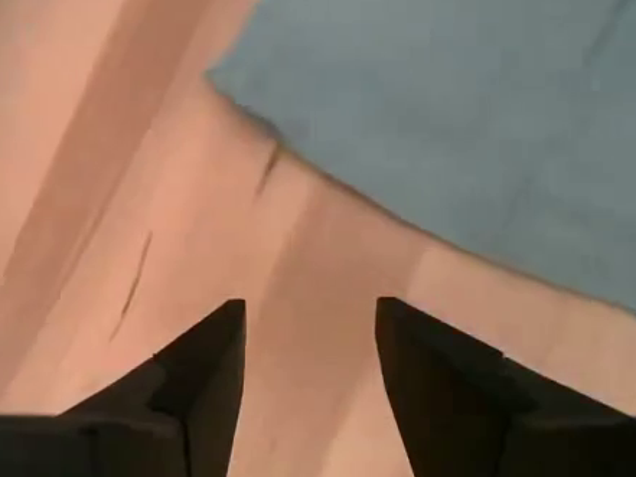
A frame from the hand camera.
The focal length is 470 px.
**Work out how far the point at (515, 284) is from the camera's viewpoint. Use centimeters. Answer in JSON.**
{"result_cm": 15.6}

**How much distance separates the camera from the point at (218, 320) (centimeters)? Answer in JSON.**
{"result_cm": 8.8}

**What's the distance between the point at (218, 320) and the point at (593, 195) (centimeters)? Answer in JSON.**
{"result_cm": 12.9}

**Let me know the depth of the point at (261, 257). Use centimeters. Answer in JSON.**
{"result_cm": 15.5}

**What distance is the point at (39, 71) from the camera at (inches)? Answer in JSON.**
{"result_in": 6.1}

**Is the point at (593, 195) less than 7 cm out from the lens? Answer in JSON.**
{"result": false}

